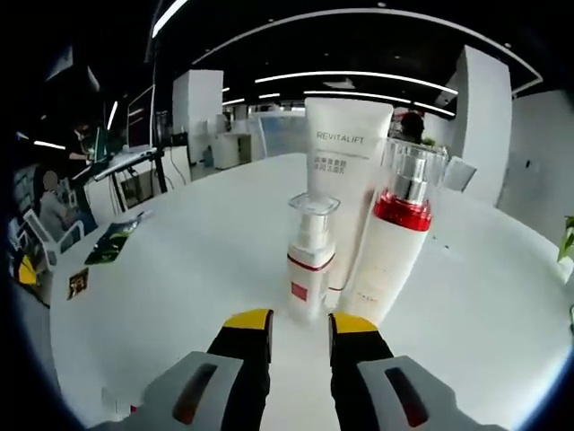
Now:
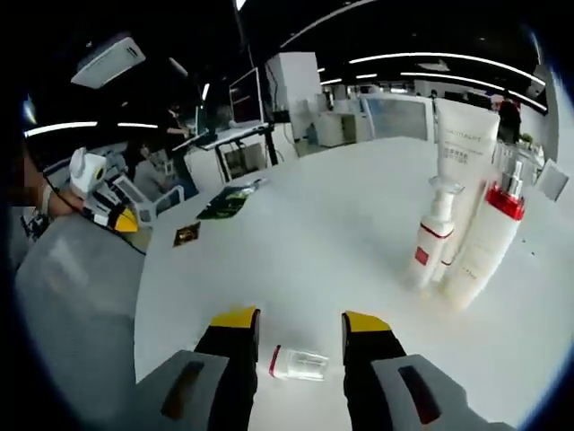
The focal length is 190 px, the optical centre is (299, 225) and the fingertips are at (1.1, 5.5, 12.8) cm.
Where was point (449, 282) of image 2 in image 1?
[347, 306]
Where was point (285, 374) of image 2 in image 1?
out of view
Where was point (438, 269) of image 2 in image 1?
[328, 297]
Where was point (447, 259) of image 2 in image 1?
[336, 284]
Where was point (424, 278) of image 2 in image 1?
[312, 311]
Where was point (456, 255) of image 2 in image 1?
[347, 278]
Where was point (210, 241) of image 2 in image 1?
[97, 290]
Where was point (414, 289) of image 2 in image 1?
[305, 322]
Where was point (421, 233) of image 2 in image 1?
[291, 267]
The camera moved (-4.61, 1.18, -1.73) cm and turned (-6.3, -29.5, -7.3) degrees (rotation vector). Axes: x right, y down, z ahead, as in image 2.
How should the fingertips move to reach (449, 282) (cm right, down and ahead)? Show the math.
Match in image 1: (347, 306)
Lens distortion: too large to triangulate
Depth: about 14.4 cm
Right of the camera: about 15.5 cm
Down from the camera: about 5.9 cm
Offset = (right, down, depth) - fingertips = (15.5, 5.9, 14.4) - (1.1, 5.5, 12.8) = (14.4, 0.4, 1.6) cm
Between the fingers? no
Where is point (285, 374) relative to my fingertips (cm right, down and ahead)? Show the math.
Match in image 1: out of view, so can't triangulate
Depth: about 10.8 cm
Right of the camera: about -1.0 cm
Down from the camera: about 10.9 cm
Offset = (right, down, depth) - fingertips = (-1.0, 10.9, 10.8) - (1.1, 5.5, 12.8) = (-2.1, 5.4, -2.0) cm
Between the fingers? no
